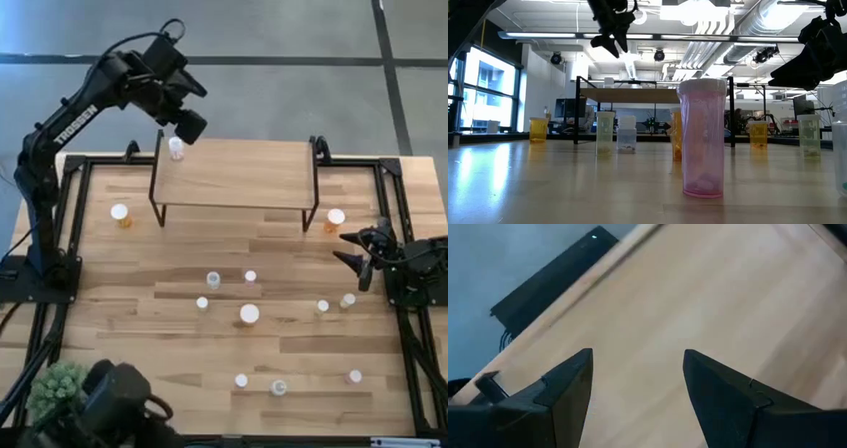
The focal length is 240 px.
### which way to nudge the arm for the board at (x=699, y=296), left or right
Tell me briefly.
Right for the board at (x=699, y=296).

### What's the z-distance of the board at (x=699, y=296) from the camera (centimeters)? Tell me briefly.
Maybe 26.4 centimetres.

